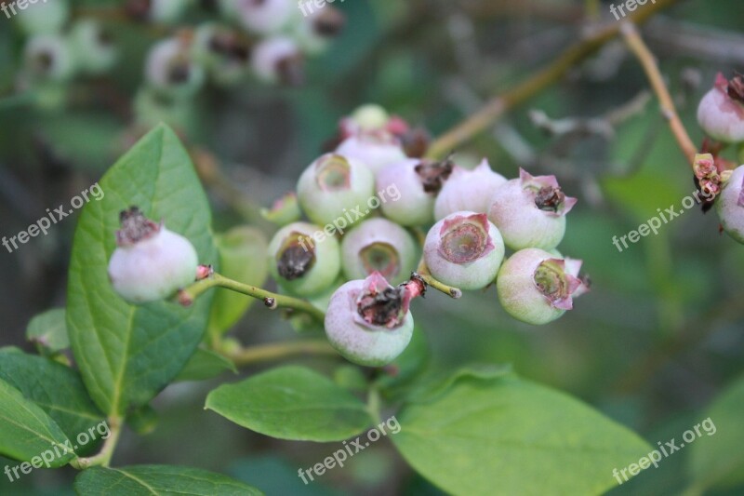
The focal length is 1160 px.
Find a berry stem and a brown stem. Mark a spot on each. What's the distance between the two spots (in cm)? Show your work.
Berry stem: pixel (247, 290), depth: about 13.4 cm
Brown stem: pixel (659, 89), depth: about 16.1 cm
Gap across the image: about 6.1 cm
Depth gap = 16.1 - 13.4 = 2.7 cm
Total distance = sqrt(gap across the image^2 + depth gap^2) = sqrt(6.1^2 + 2.7^2) = 6.7 cm
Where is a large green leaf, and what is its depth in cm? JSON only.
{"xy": [117, 324], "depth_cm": 14.7}
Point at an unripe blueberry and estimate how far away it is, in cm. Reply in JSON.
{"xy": [150, 260], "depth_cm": 12.8}
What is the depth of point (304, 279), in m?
0.147
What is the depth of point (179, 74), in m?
0.207
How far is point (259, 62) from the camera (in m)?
0.204
